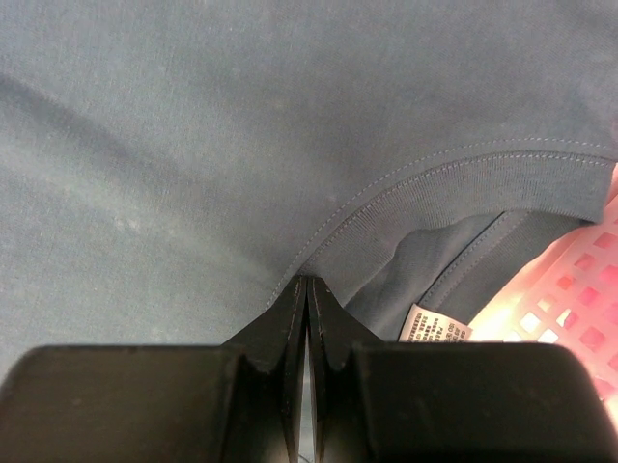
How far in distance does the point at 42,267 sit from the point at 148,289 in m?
0.04

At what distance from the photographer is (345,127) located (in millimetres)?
129

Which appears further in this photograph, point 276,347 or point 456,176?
point 456,176

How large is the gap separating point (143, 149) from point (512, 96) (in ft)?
0.42

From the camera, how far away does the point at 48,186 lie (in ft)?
0.40

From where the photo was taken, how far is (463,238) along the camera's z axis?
156 millimetres

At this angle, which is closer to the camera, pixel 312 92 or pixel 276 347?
pixel 276 347

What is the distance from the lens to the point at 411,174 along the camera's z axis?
137mm

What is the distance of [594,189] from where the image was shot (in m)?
0.15

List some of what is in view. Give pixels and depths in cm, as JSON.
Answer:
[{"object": "slate blue-grey t-shirt", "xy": [241, 145], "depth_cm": 12.4}, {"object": "small white tag", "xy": [436, 326], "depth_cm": 16.3}]

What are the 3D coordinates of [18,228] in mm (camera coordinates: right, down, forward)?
(-94, -1, 124)

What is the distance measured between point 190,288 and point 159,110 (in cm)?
6.3

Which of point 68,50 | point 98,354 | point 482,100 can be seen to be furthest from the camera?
point 482,100

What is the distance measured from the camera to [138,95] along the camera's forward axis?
0.377 feet

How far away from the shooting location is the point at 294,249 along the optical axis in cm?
13.9

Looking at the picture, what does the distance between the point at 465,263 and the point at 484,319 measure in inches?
1.21

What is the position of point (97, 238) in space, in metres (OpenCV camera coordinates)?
(-0.071, 0.003, 0.129)

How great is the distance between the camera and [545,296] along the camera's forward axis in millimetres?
158
